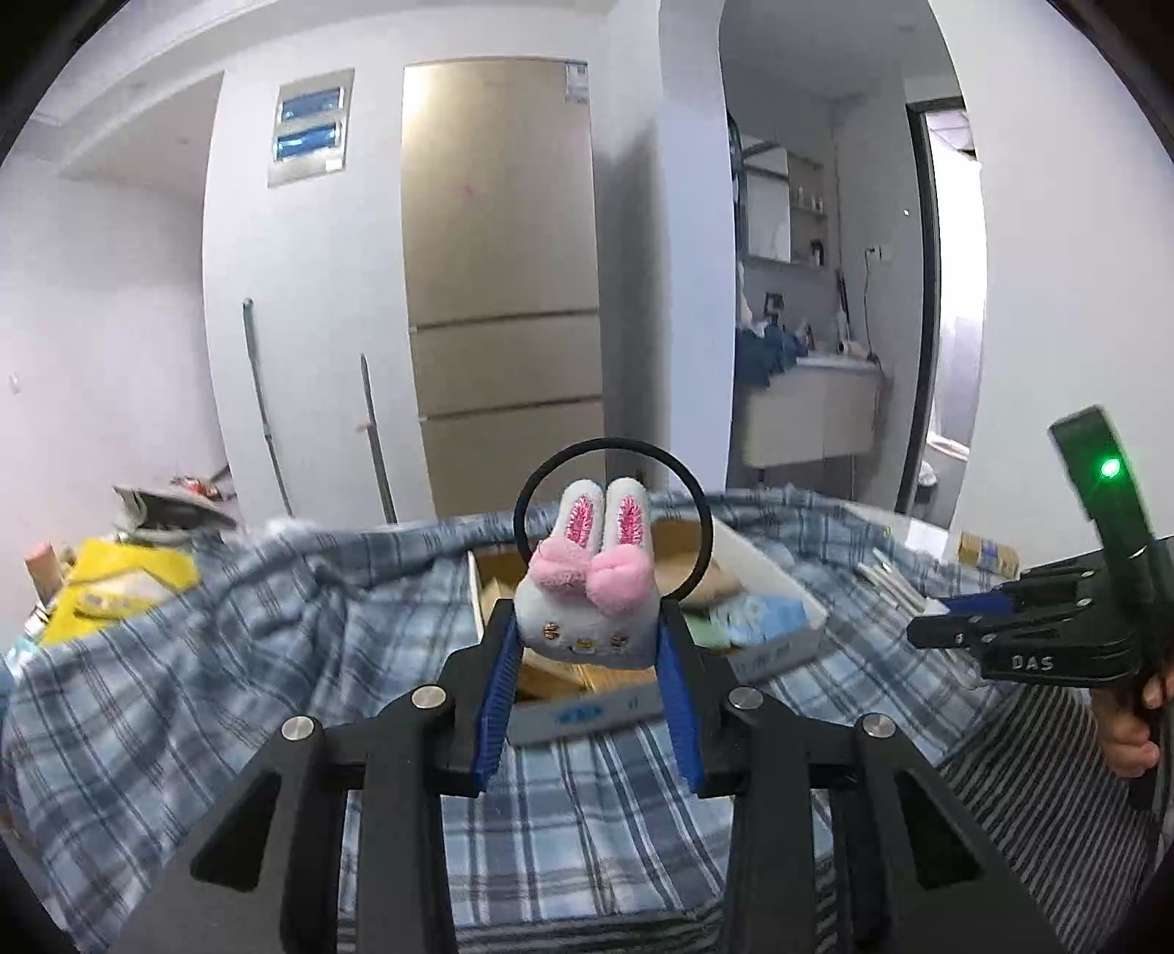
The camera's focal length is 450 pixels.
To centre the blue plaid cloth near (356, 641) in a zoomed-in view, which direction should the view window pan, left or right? Left.
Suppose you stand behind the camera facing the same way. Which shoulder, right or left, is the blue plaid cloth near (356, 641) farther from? Right.
